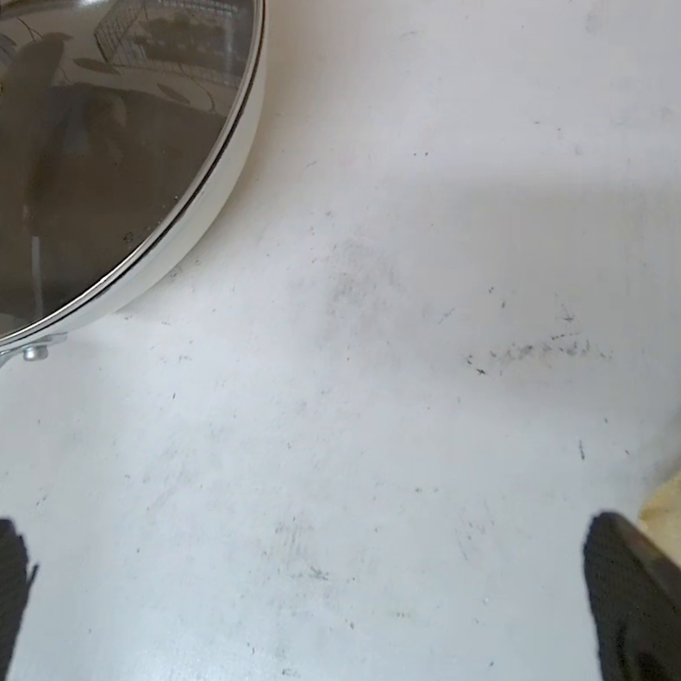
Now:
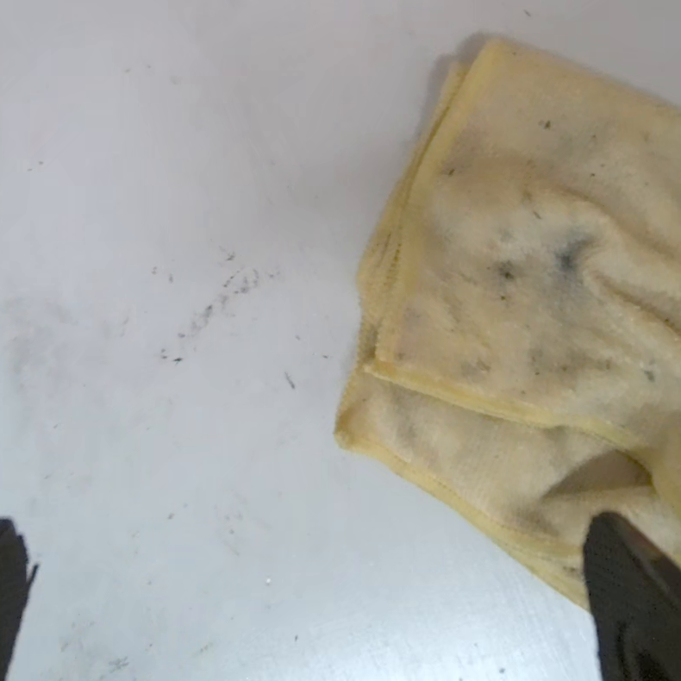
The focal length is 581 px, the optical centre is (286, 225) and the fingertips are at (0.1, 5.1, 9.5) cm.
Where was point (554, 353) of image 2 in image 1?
out of view
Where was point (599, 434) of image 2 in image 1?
out of view
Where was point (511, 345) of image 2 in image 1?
out of view
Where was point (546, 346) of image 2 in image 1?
out of view
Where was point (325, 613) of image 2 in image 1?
[529, 662]
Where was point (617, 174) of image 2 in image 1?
out of view
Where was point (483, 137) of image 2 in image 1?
out of view
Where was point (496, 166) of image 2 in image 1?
out of view
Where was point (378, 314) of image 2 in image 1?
out of view
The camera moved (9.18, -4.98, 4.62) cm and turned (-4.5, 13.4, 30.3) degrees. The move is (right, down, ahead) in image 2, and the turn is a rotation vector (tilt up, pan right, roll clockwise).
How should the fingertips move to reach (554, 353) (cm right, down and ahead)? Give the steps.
In image 1: out of view, so can't triangulate
Estimated depth ≈ 20.6 cm
Right of the camera ≈ 9.5 cm
Down from the camera ≈ 4.3 cm
Offset = (right, down, depth) − fingertips = (9.5, 4.3, 20.6) − (0.1, 5.1, 9.5) = (9.4, -0.8, 11.1) cm
Between the fingers? no
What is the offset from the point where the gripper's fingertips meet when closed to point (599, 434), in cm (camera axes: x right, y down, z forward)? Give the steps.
In image 1: out of view, so can't triangulate
Estimated depth ≈ 20.3 cm
Right of the camera ≈ 10.9 cm
Down from the camera ≈ 6.8 cm
Offset = (right, down, depth) − fingertips = (10.9, 6.8, 20.3) − (0.1, 5.1, 9.5) = (10.8, 1.7, 10.8) cm
Between the fingers? no
